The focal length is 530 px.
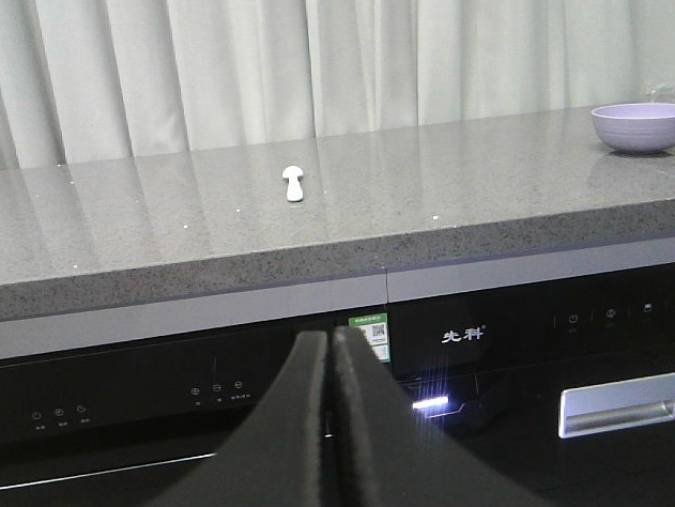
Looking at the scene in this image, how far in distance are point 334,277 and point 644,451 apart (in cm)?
51.2

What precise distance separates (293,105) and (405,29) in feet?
0.92

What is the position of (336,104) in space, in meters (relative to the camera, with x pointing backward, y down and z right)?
(-1.129, -0.321, -0.002)

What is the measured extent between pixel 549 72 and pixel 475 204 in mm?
708

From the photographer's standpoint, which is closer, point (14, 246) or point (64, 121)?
point (14, 246)

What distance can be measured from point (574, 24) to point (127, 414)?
114.3 centimetres

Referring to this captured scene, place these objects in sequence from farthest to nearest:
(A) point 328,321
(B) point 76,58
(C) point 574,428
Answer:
(B) point 76,58, (C) point 574,428, (A) point 328,321

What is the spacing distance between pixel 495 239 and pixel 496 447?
299 millimetres

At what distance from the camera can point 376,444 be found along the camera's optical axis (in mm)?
75

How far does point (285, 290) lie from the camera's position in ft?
1.90

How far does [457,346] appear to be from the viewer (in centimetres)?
64.3

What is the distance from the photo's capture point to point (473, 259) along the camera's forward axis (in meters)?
0.59

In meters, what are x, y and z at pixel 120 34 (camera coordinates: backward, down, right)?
(-1.024, -0.430, -0.426)

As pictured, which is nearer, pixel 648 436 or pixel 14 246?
pixel 14 246

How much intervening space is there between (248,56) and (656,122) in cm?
74.4

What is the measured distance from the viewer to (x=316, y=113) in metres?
1.13

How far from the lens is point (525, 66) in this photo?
45.40 inches

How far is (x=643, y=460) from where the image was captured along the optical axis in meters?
0.75

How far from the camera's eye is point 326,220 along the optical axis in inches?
24.48

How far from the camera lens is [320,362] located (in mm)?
100

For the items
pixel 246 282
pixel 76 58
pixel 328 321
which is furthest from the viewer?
pixel 76 58

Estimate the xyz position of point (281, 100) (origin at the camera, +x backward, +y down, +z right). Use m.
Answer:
(-1.114, -0.326, -0.118)

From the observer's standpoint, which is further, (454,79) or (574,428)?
(454,79)
